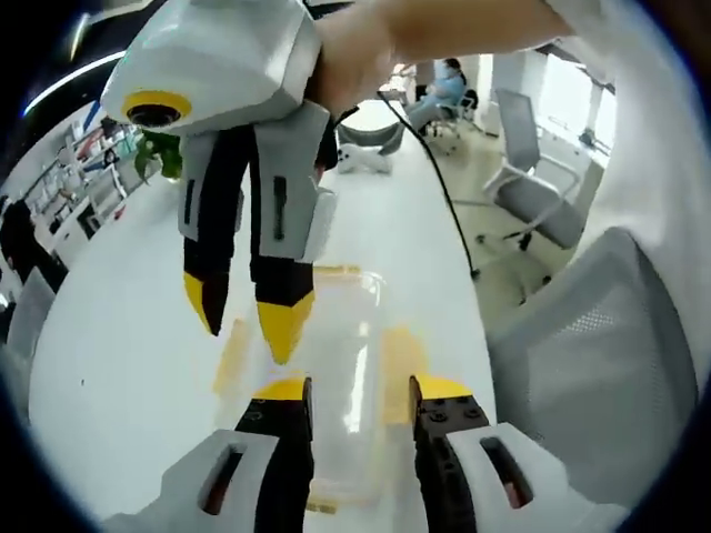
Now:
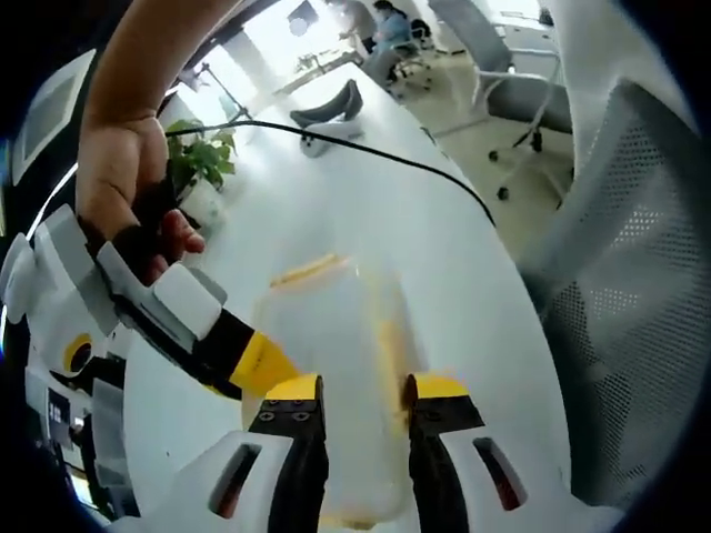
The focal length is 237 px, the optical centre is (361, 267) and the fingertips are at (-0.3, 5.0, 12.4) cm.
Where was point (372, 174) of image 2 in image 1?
[390, 210]
